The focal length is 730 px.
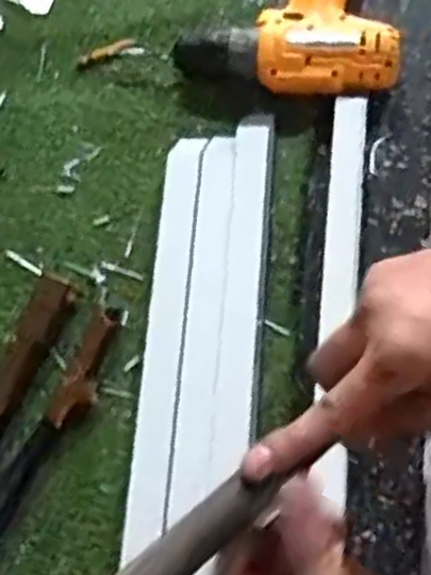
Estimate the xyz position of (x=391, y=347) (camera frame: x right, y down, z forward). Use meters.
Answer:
(0.072, 0.024, 0.292)

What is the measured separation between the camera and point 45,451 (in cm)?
56.9

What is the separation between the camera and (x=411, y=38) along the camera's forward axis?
1.994ft

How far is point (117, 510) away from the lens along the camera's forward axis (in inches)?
21.75

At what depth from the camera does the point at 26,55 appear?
2.165 feet

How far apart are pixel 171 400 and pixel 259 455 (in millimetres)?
224

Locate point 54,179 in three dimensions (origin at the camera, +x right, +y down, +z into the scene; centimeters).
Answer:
(-12.9, -9.2, 62.2)

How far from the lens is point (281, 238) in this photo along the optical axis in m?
0.574

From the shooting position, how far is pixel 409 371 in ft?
0.962

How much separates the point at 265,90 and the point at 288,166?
0.224 ft

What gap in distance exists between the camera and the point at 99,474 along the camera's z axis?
56.0 cm

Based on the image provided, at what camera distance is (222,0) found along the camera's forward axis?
640 mm

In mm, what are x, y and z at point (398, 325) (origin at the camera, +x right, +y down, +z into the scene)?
(75, 15, 294)

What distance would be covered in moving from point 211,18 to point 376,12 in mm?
148

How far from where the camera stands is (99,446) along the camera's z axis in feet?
1.855

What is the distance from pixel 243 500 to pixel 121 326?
11.35 inches

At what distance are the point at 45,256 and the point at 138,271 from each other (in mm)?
76
